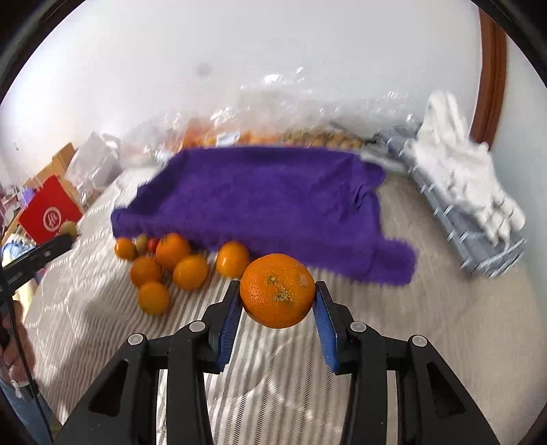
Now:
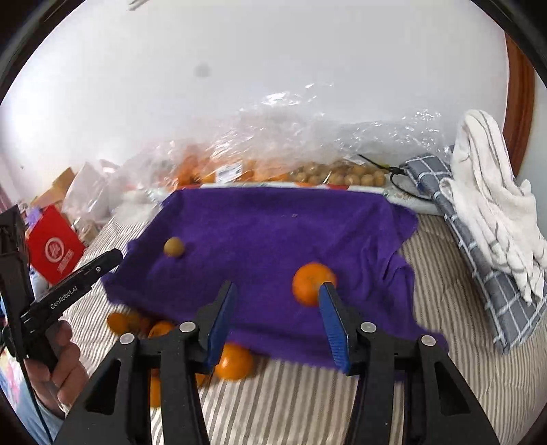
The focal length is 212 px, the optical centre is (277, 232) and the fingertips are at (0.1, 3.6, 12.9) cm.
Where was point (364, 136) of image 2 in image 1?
[343, 109]
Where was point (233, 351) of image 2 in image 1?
[232, 249]
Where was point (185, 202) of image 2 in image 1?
[190, 157]
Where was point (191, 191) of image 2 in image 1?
[196, 149]
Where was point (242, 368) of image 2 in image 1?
[239, 262]
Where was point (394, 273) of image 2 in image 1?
[362, 197]
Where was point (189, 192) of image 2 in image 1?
[194, 150]
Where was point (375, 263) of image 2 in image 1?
[348, 194]
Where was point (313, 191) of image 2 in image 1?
[298, 149]
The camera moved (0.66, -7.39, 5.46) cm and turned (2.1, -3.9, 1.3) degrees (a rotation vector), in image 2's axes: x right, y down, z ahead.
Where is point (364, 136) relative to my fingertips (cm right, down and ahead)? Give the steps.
In image 1: (343, 109)
Lens distortion: too large to triangulate
Estimated depth ≈ 26.1 cm
Right of the camera ≈ 12.4 cm
Down from the camera ≈ -13.8 cm
Offset = (right, down, depth) - fingertips = (12.4, -13.8, 26.1) - (0.1, 3.6, 12.9) = (12.3, -17.4, 13.2) cm
Would the fingertips close on that exact spot? no
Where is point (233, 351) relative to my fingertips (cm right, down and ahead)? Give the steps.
In image 1: (232, 249)
Lens distortion: too large to triangulate
Estimated depth ≈ 15.1 cm
Right of the camera ≈ -3.5 cm
Down from the camera ≈ 9.7 cm
Offset = (right, down, depth) - fingertips = (-3.5, 9.7, 15.1) - (0.1, 3.6, 12.9) = (-3.6, 6.1, 2.2) cm
Would the fingertips close on that exact spot? no
